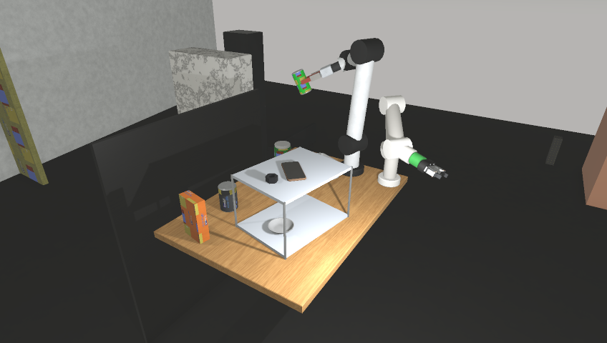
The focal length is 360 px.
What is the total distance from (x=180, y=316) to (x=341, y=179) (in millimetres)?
1186

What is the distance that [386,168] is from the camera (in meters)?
1.68

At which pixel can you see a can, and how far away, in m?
(227, 196), 1.455 m

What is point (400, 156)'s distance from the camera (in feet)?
4.62

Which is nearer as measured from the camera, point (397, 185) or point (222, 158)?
point (397, 185)

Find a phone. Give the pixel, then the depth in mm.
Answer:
(293, 171), 1314 mm

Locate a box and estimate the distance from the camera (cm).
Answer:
[195, 216], 126.0 cm

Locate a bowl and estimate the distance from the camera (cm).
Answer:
(278, 225), 138.9 cm

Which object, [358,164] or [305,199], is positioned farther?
[358,164]

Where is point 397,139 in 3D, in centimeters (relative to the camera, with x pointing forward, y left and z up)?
(141.8, -36.8, 12.5)

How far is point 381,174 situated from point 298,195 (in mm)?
684

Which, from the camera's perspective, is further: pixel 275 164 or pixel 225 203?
pixel 225 203

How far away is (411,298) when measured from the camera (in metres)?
2.15

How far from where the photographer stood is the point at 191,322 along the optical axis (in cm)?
198.4

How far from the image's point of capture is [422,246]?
258.7 cm

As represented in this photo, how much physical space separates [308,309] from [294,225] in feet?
2.93

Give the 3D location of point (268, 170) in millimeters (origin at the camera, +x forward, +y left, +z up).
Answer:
(1336, 128, 4)

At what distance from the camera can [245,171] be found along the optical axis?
4.360ft

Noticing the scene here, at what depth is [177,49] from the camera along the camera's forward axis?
2.66 m

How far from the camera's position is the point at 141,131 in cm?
151.3

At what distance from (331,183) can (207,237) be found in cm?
65.3
